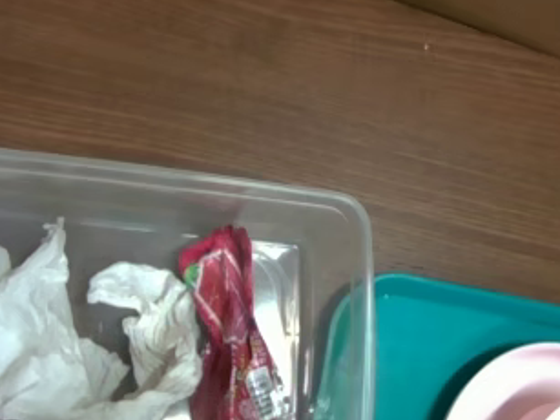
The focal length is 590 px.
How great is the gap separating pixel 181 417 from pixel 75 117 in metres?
0.204

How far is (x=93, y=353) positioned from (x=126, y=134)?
0.147m

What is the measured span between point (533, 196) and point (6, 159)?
1.213 feet

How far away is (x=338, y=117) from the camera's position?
43.8cm

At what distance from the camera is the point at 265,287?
15.43 inches

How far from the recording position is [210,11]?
43.6cm

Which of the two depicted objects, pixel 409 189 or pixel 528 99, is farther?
pixel 528 99

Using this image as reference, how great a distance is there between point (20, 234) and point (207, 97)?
15.0cm

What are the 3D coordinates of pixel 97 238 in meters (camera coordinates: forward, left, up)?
(0.375, 0.112, -0.018)

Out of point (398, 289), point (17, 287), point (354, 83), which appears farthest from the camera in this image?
point (354, 83)

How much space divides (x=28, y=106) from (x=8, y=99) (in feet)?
0.042

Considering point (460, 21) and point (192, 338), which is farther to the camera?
point (460, 21)

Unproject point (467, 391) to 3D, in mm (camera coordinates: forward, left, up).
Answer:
(387, -128, -123)

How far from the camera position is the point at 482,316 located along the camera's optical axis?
42.3cm

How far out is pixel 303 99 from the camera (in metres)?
0.436

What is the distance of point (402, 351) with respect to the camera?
405 mm

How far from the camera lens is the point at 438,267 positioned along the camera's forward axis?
0.428m

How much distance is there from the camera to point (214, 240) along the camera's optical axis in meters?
0.353

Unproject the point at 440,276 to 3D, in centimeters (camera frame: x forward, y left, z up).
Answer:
(42.7, -11.9, -4.9)

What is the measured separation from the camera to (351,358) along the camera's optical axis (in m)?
0.306

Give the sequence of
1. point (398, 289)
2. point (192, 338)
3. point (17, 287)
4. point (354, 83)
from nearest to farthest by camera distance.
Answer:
point (17, 287) → point (192, 338) → point (398, 289) → point (354, 83)

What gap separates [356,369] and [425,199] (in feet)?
0.584
